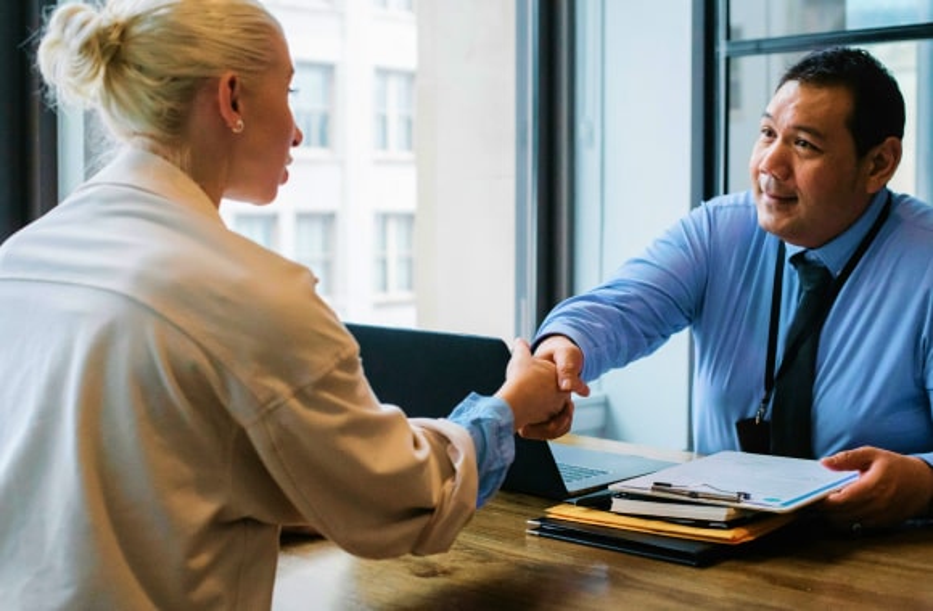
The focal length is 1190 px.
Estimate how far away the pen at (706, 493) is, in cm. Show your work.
Edge pixels: (651, 487), (748, 499)
Real size parallel to the image plane ≈ 13.5 cm
Size in pixels = √((748 − 651)² + (499 − 487)²) = 98 px
Distance = focal length × real size / size in pixels = 1190 × 13.5 / 98 = 163.9 cm
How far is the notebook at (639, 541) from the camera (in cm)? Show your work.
Edge pixels: (528, 525), (725, 557)
Real size parallel to the image plane ≈ 27.0 cm
Size in pixels = √((725 − 528)² + (557 − 525)²) = 200 px
Distance = focal length × real size / size in pixels = 1190 × 27.0 / 200 = 160.7 cm
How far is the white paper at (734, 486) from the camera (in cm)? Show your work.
Edge pixels: (610, 489), (859, 475)
Real size parallel to the image plane ≈ 35.6 cm
Size in pixels = √((859 − 610)² + (489 − 475)²) = 249 px
Distance = focal length × real size / size in pixels = 1190 × 35.6 / 249 = 170.1 cm
